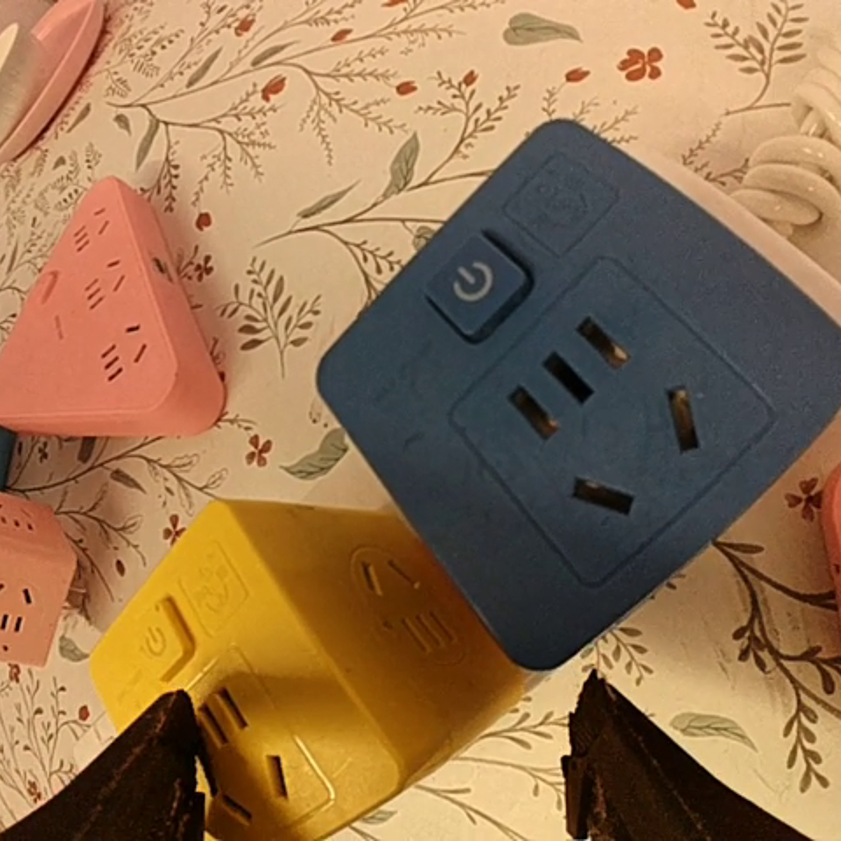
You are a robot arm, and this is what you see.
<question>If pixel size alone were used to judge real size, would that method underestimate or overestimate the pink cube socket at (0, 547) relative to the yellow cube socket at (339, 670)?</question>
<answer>underestimate</answer>
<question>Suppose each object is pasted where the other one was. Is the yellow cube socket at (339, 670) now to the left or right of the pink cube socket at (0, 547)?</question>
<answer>left</answer>
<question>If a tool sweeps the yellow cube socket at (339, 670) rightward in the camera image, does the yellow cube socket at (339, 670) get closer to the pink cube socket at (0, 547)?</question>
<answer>no</answer>
